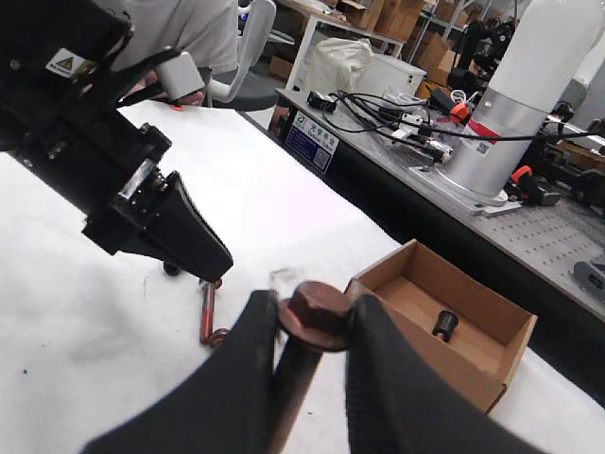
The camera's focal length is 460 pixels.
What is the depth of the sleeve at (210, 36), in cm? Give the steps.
True span ~ 12.3 cm
Edges: (181, 36), (237, 36)
Span in pixels = 237 - 181 = 56 px
Distance = focal length * true span / span in pixels = 460 * 12.3 / 56 = 101.0 cm
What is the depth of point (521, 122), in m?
0.634
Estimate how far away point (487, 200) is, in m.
0.673
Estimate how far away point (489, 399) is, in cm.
36.1
